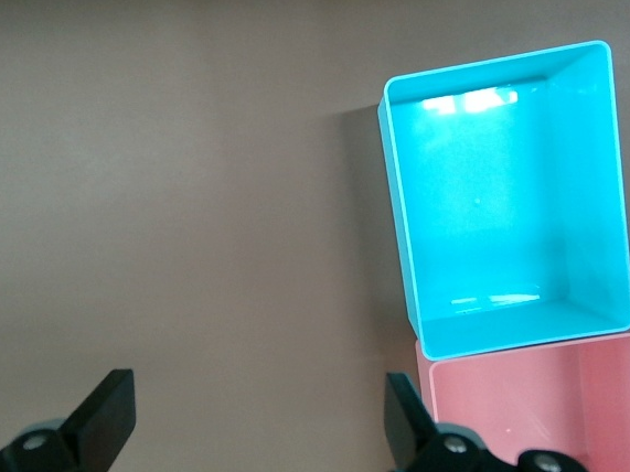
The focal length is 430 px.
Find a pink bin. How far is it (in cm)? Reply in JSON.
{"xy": [567, 398], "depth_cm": 59.8}
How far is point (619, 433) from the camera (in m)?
0.55
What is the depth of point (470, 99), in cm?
56.3
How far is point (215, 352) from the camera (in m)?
0.60
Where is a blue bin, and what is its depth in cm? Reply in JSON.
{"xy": [501, 147], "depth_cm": 56.8}
